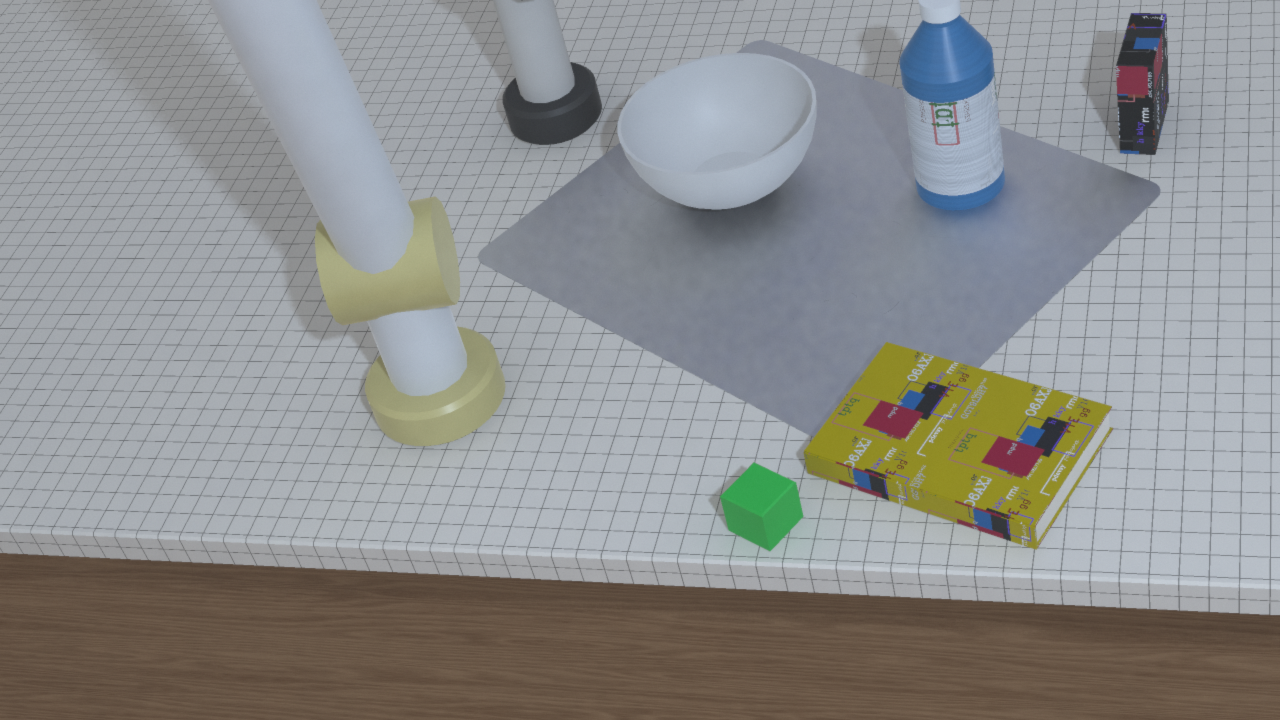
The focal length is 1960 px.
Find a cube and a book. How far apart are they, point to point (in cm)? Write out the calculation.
Cube: at (762, 506), depth ≈ 129.5 cm
Book: at (960, 443), depth ≈ 131.9 cm
Gap in the image plane ≈ 14.1 cm
Depth gap = 131.9 - 129.5 = 2.4 cm
Straight-line distance = sqrt(gap in the image plane^2 + depth gap^2) = sqrt(14.1^2 + 2.4^2) = 14.3 cm
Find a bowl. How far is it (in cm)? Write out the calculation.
Location: (720, 128)
Edges: (626, 155), (815, 108)
Apparent span = sqrt((815 - 626)^2 + (155 - 108)^2) = 195 px
Actual span ≈ 15.8 cm
Distance from the camera = focal length * actual span / apparent span = 1960 * 15.8 / 195 = 158.8 cm
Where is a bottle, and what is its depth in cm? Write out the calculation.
Location: (952, 110)
Edges: (906, 108), (996, 99)
Apparent span = sqrt((996 - 906)^2 + (108 - 99)^2) = 90 px
Actual span ≈ 6.8 cm
Distance from the camera = focal length * actual span / apparent span = 1960 * 6.8 / 90 = 148.1 cm
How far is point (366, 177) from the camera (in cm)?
129.0
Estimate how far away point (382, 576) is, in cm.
224.9
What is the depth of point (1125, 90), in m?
1.501
